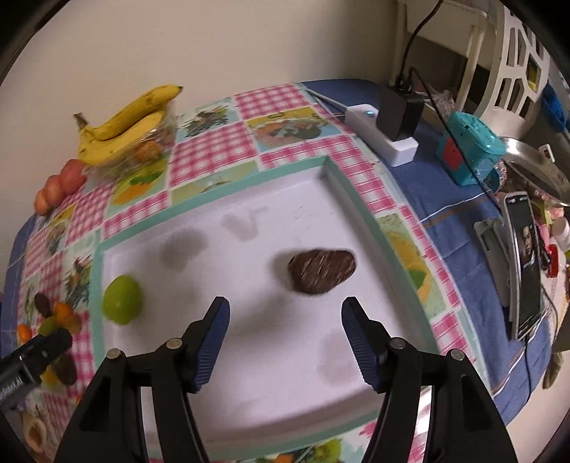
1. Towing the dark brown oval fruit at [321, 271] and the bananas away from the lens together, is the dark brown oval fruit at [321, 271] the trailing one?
yes
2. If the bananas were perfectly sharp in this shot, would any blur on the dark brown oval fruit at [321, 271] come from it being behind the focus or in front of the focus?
in front of the focus
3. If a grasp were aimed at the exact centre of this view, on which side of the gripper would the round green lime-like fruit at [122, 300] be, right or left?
left
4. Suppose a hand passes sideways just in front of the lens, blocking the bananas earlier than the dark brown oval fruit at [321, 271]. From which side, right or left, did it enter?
left
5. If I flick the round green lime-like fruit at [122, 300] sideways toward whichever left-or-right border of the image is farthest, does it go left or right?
right
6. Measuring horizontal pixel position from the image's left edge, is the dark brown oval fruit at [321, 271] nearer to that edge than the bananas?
no
